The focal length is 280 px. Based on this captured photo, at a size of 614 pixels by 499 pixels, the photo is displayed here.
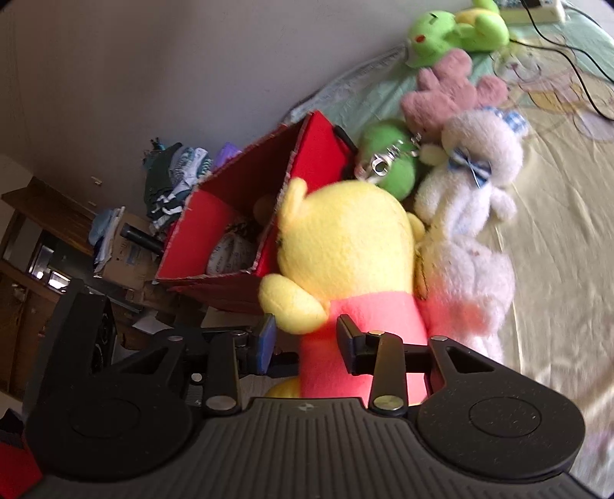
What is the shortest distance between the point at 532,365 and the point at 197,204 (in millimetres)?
495

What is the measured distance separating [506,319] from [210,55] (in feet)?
2.687

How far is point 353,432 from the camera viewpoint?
0.048 m

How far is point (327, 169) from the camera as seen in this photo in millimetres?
268

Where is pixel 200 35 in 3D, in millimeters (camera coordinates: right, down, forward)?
(-274, -549, 538)

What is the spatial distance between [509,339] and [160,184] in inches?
35.90

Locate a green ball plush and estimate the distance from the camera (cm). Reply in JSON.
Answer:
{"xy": [392, 161], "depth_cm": 23.2}

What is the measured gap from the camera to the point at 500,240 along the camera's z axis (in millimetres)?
205

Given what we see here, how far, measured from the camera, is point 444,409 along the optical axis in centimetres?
5.1

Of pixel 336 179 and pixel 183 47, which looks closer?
pixel 336 179

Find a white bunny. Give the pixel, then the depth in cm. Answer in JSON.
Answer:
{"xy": [480, 165], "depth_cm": 20.0}

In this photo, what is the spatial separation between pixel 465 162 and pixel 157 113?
100.6cm

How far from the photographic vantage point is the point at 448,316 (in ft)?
0.542

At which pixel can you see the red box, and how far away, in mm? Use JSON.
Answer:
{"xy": [230, 207], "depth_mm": 502}

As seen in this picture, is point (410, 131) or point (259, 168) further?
point (259, 168)

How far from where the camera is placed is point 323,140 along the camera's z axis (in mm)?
269

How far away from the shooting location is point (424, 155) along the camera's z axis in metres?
0.249

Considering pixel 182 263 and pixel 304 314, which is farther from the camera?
pixel 182 263

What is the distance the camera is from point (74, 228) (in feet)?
5.252

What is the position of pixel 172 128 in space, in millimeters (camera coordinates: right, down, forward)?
(-498, -448, 899)
